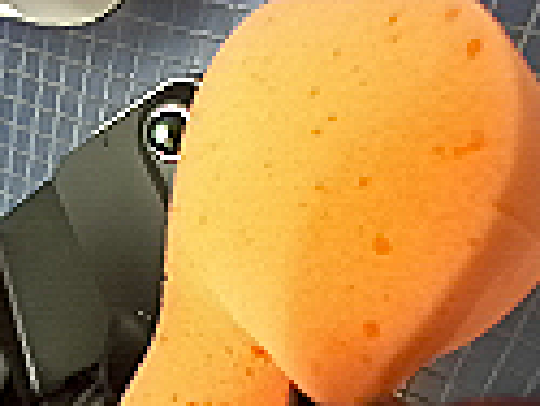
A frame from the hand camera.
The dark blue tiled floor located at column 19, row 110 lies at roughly seventy-five centimetres from the camera.
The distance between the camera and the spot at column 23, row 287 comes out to forty-nine centimetres.
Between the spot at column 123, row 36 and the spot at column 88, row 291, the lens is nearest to the spot at column 88, row 291.
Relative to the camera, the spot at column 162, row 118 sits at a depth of thirty-six centimetres.
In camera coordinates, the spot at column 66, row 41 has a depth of sixty-nine centimetres.
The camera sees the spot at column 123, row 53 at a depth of sixty-seven centimetres.
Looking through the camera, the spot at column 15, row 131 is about seventy-six centimetres away.
